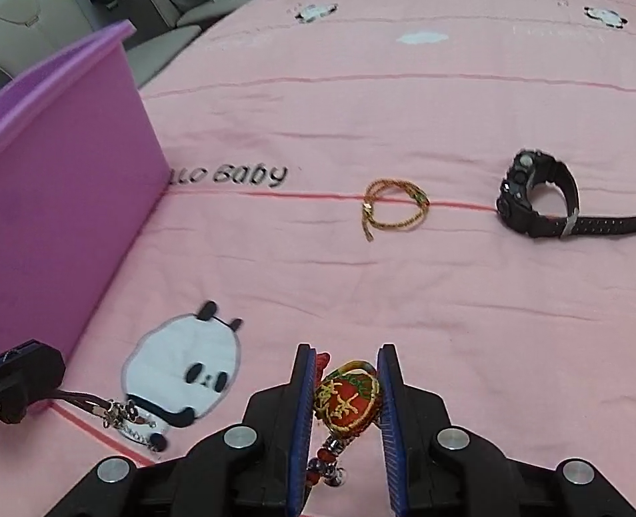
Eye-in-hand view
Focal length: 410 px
> What is the distance between point <562, 221> and point <127, 229>, measured point to point in mm?
approximately 377 mm
> What's the depth to point <33, 317> in mm?
approximately 259 mm
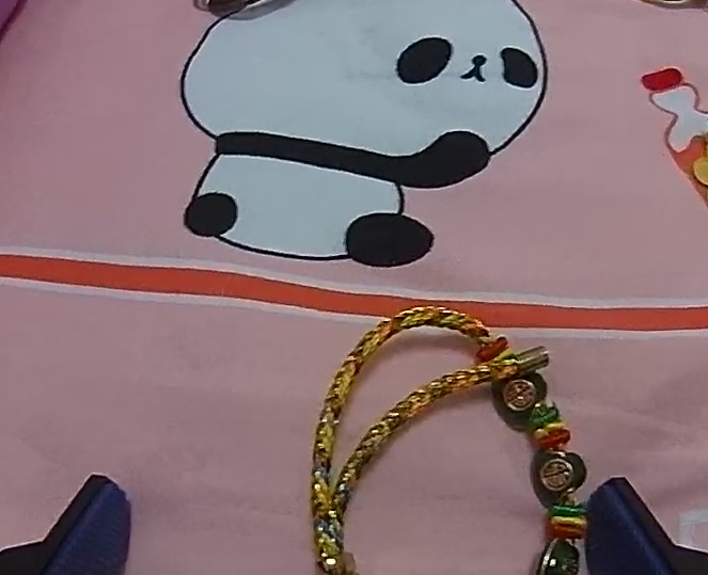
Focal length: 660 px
> What is the distance between point <614, 362> and point <655, 44>, measured point to point in mm?
approximately 102 mm
> What's the depth to point <266, 88> in mm?
approximately 156 mm
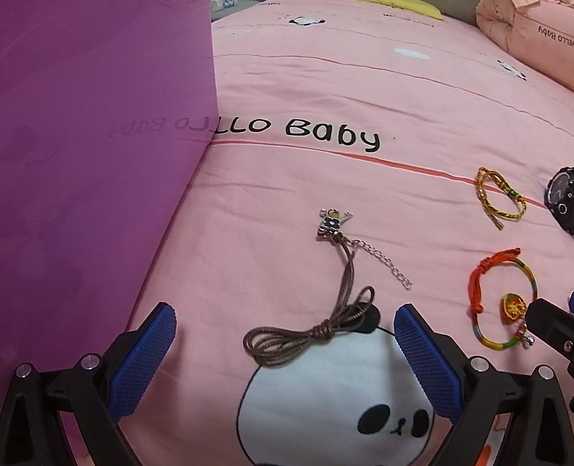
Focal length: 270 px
> What is the distance between point <267, 246> and point <308, 391>, measured point to point in mm?
approximately 82 mm
> What's the depth to point <267, 246> in mm?
approximately 156 mm
